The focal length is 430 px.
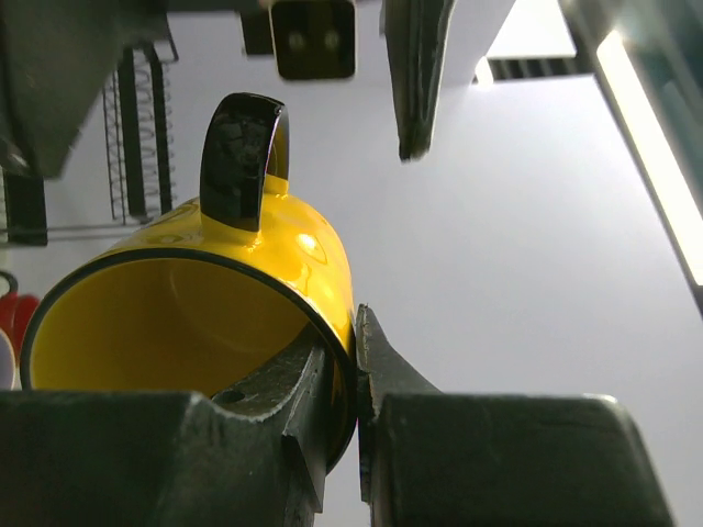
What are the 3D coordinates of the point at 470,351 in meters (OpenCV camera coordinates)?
(0.188, 0.154, 0.731)

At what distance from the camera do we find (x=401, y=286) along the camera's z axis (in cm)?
75.4

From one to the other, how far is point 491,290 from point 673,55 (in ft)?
4.492

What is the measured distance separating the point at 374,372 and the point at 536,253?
790mm

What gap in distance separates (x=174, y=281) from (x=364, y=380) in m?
0.097

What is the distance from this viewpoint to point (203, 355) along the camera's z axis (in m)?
0.157

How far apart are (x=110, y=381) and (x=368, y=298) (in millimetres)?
610

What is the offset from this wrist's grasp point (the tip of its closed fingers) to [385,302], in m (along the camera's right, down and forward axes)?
(0.048, 0.052, 0.591)

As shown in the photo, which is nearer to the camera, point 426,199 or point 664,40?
point 426,199

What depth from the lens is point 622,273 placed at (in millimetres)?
817

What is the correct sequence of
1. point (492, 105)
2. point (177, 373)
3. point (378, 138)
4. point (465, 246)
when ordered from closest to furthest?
point (177, 373) → point (465, 246) → point (378, 138) → point (492, 105)

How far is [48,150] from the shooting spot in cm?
9.8

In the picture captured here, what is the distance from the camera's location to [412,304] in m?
0.746

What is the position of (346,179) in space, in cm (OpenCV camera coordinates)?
(-2.5, -15.3, 80.9)

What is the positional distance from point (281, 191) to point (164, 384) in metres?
0.078

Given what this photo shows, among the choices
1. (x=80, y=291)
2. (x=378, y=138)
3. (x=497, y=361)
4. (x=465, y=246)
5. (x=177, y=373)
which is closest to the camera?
(x=80, y=291)

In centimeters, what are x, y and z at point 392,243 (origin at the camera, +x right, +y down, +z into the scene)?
(5.9, -3.2, 77.9)

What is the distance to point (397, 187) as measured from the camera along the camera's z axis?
816 mm

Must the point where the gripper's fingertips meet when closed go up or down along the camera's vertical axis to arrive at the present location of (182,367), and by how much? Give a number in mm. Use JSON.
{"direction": "down", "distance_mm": 19}

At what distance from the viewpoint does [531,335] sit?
0.752 metres

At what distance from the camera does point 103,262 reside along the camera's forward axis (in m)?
0.101

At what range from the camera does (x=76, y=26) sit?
11.1 cm

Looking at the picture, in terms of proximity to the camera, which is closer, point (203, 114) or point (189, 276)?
point (189, 276)

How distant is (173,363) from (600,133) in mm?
1017

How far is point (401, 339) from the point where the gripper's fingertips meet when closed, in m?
0.589

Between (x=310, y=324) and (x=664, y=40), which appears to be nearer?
(x=310, y=324)

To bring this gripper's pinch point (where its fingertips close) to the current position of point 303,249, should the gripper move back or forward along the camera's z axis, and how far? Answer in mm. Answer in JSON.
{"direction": "back", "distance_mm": 25}
